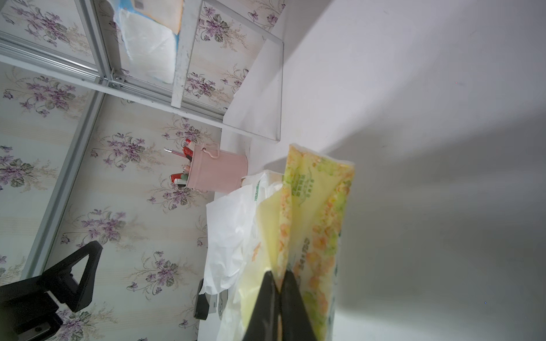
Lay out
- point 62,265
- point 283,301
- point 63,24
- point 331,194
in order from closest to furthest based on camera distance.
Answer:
1. point 283,301
2. point 331,194
3. point 62,265
4. point 63,24

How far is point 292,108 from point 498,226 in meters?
0.258

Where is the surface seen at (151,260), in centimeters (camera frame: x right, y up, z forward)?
(-37.2, -25.6, 59.8)

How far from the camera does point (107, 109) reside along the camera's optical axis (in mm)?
641

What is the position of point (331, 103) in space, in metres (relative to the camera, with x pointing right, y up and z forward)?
(0.070, 0.074, 0.231)

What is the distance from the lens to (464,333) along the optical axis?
10.2 centimetres

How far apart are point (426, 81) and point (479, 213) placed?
92mm

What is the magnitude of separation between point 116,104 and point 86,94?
0.076m

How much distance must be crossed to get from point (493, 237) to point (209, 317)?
56.6 centimetres

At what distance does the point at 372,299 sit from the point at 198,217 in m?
0.651

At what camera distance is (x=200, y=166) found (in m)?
0.396

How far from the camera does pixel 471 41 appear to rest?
0.124 meters

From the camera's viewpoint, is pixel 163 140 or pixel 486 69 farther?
pixel 163 140

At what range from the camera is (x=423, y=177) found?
0.133 meters

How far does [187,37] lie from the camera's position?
0.167m

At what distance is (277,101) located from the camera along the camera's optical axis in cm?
35.9

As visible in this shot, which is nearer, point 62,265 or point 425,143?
point 425,143

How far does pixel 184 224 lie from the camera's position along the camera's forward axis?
670 millimetres

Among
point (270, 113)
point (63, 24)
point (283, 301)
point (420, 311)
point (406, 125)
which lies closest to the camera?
point (283, 301)

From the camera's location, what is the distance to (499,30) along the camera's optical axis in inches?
4.44

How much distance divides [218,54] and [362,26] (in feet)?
1.599

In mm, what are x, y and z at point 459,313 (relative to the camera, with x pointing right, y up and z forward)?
(102, -73, 106)

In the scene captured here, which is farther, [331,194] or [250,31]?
[250,31]
